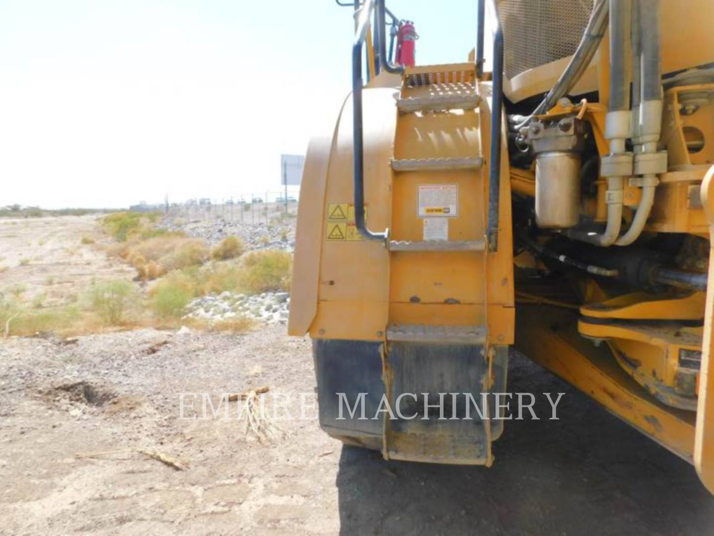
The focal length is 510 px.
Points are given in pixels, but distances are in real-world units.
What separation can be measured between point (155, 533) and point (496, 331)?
202 cm

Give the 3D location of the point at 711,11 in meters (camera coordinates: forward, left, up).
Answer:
(2.06, -1.42, 1.03)

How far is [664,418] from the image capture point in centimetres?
212

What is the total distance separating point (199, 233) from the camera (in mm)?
33562

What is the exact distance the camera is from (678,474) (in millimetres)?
2947

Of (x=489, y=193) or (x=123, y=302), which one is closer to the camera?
(x=489, y=193)

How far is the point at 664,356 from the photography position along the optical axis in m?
2.08

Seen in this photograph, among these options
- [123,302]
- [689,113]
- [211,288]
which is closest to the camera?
[689,113]

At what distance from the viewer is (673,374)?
204 cm

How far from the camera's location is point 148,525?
2.73 meters

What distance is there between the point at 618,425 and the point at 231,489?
263cm

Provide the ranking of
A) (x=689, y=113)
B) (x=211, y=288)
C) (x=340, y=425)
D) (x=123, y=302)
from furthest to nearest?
(x=211, y=288)
(x=123, y=302)
(x=340, y=425)
(x=689, y=113)

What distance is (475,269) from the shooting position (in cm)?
220

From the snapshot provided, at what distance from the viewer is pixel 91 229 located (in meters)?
48.3

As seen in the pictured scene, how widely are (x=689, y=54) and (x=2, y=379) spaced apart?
18.5 ft

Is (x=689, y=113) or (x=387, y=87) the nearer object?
(x=689, y=113)

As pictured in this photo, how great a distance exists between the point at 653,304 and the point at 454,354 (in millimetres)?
899

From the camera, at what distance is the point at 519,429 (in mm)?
3586

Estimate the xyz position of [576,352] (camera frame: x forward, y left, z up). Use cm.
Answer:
(265, -113, -44)

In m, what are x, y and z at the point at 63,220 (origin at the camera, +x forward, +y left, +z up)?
(72.25, 41.27, 6.72)

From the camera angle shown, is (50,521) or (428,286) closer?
(428,286)

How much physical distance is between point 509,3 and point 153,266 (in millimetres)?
17663

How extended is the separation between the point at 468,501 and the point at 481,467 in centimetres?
37
